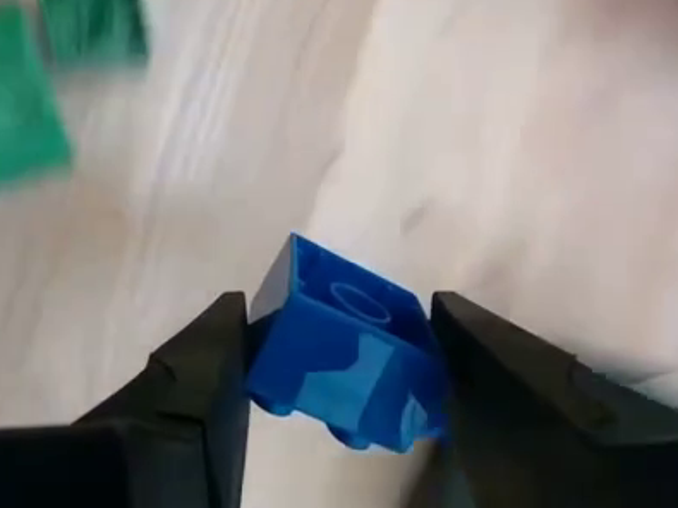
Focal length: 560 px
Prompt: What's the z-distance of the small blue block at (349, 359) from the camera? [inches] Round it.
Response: 4

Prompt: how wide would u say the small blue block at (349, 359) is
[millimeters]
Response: 36

